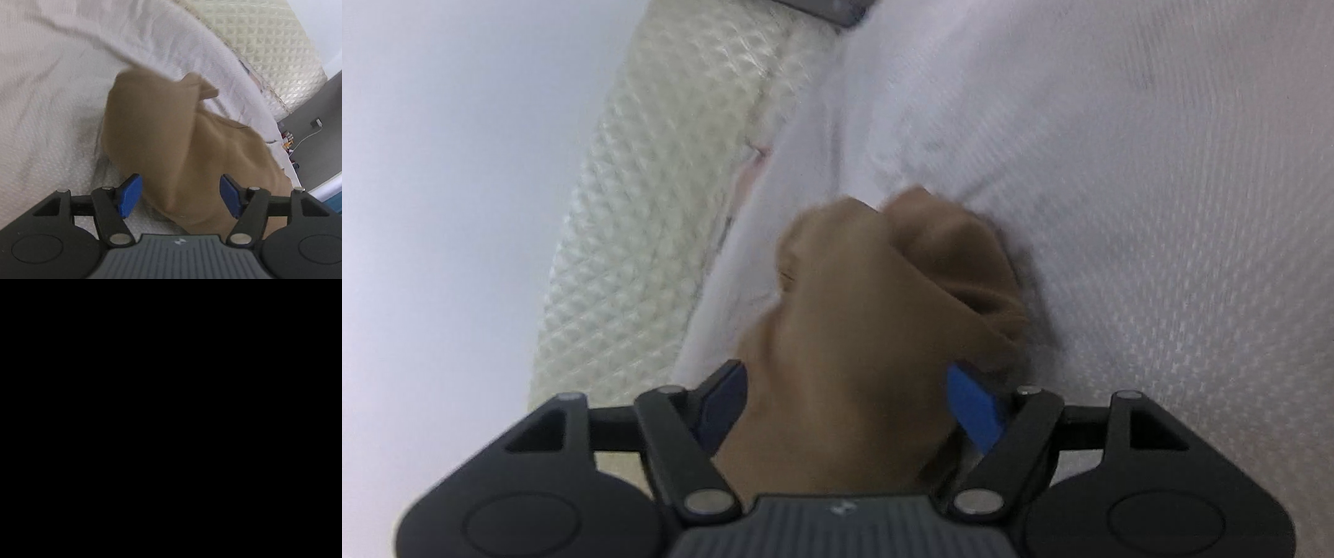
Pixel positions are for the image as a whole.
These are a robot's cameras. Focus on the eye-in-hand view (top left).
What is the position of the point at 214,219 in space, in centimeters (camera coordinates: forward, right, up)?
(20.9, 4.6, -8.8)

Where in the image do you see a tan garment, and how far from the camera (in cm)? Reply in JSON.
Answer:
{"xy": [182, 134], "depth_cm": 19.2}

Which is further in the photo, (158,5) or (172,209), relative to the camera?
(158,5)

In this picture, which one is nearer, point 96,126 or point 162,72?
point 96,126

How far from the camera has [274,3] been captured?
653mm

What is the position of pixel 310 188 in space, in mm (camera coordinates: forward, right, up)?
(1229, 1026, -374)

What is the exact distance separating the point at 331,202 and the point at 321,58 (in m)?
1.54

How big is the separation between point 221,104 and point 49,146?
0.46 m

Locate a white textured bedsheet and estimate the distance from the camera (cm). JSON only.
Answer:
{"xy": [18, 95], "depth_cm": 20.7}

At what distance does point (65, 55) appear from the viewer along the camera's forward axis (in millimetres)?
293

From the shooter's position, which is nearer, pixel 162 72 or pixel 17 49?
pixel 17 49

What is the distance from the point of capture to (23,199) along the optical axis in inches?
6.30

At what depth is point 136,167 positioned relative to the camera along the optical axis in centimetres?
18.1

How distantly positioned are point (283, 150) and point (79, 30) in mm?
898

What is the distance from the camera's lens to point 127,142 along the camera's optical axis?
17.6 centimetres

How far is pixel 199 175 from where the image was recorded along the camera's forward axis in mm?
224

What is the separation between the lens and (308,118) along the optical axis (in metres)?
1.21

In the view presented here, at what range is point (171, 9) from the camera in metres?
0.41

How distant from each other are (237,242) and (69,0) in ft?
1.49
